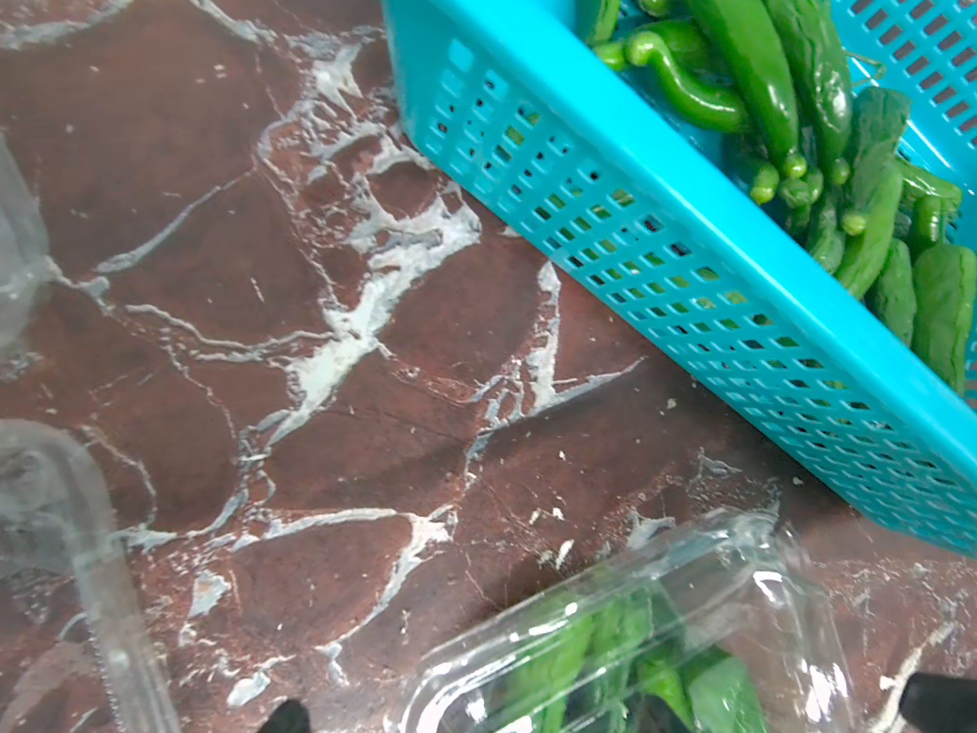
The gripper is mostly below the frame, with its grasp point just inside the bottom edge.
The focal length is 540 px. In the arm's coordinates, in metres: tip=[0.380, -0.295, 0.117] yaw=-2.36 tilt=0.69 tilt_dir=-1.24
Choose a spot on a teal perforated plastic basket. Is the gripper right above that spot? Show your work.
Teal perforated plastic basket: at (685, 211)
Spot straight below the gripper: (375, 609)
Offset right in the picture ≈ 0.053 m
Offset up in the picture ≈ 0.097 m
Picture right, in the arm's axes = (cos(yaw), sin(yaw)) = (cos(-2.36), sin(-2.36)) = (-0.710, -0.704)
Picture up, in the arm's axes = (-sin(yaw), cos(yaw)) = (0.704, -0.710)
Move = offset right × picture right + offset up × picture up = 0.053 × (-0.710, -0.704) + 0.097 × (0.704, -0.710) = (0.031, -0.106) m
Target = tip + move = (0.380, -0.295) + (0.031, -0.106) = (0.411, -0.401) m
Length of the move = √(0.031² + (-0.106)²) = 0.110 m
Lined up (within 0.02 m)? 0.110 ≥ 0.02, so no
